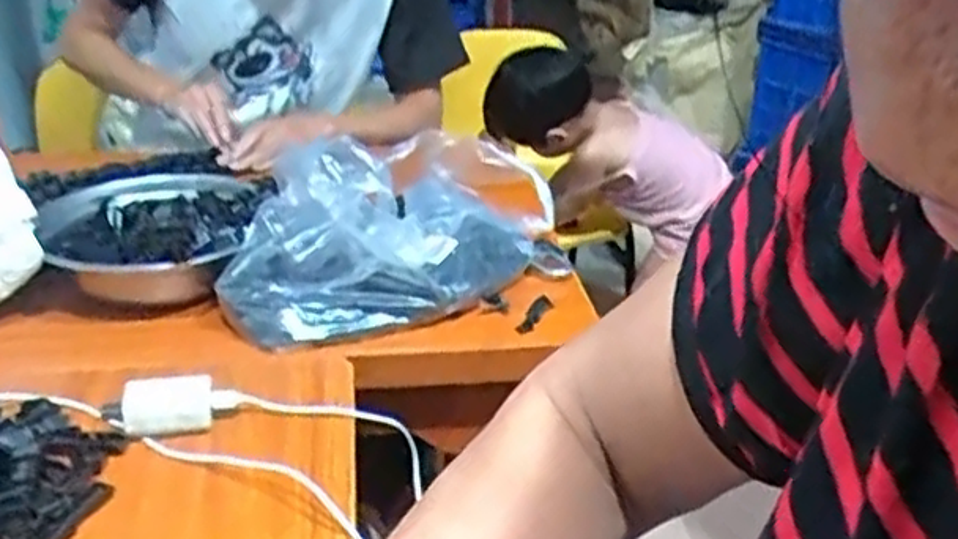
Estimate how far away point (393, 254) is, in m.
0.720
